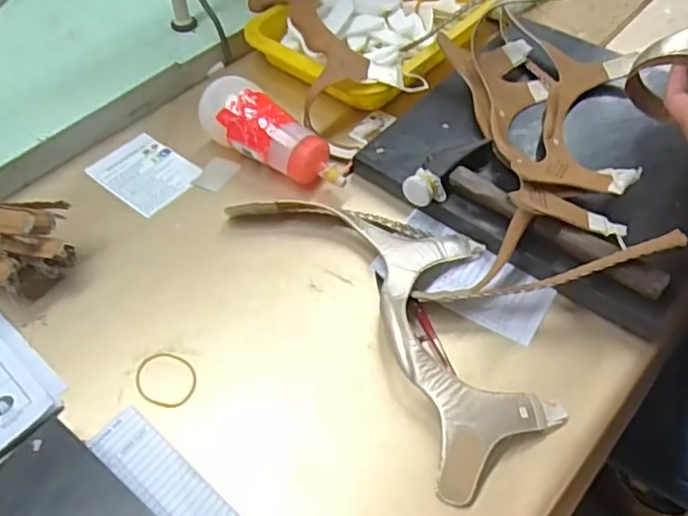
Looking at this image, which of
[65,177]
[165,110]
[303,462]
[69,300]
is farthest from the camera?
[165,110]

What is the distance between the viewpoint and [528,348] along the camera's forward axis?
0.483m

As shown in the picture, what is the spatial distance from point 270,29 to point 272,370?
0.402 m

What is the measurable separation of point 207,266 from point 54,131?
0.214m

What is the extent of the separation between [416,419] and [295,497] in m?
0.100

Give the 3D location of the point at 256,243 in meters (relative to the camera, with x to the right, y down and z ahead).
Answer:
(-0.077, -0.013, 0.554)

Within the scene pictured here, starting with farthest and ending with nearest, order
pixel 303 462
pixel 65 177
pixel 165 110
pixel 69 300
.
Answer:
pixel 165 110, pixel 65 177, pixel 69 300, pixel 303 462

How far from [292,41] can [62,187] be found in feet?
0.928

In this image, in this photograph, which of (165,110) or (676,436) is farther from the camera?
(165,110)

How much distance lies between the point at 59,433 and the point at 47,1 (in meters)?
0.560

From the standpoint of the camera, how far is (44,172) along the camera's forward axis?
607mm

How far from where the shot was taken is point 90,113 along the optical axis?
0.627 m

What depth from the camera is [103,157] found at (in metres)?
0.624

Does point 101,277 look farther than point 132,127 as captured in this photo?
No

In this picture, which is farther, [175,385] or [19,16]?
[19,16]

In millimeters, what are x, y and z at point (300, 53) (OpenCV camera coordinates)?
(-46, -218, 672)

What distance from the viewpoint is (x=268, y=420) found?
1.493ft

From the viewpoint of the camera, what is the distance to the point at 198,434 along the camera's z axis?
0.447 metres

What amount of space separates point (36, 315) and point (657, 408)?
551 millimetres

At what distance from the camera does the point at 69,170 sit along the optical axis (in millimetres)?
612

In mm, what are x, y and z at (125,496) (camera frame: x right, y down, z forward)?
(-137, 150, 401)

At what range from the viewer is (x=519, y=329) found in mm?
492

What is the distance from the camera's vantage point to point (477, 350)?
483 mm
